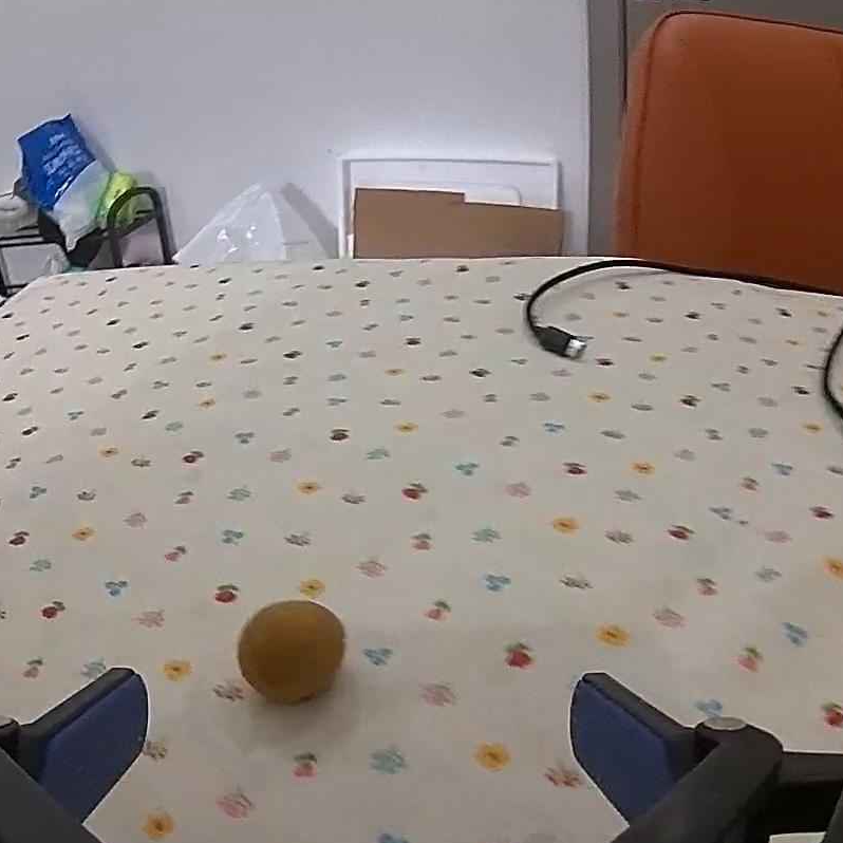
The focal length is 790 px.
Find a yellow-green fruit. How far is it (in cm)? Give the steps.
Location: (295, 640)
Edge pixels: (238, 652), (343, 652)
Span in the image = 343 − 238 = 105 px
Actual span ≈ 2.7 cm
Depth = focal length × actual span / span in the image = 790 × 2.7 / 105 = 20.3 cm
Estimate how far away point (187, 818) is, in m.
0.173
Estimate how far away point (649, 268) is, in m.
0.411
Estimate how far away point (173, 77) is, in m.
1.610
